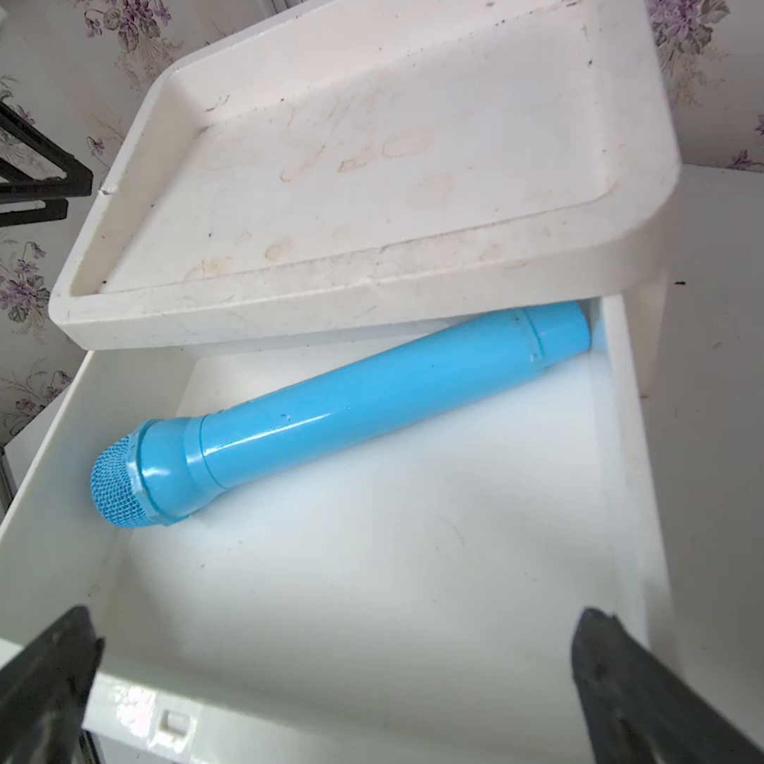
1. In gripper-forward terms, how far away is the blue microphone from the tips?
116 millimetres
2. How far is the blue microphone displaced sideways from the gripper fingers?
68 millimetres left
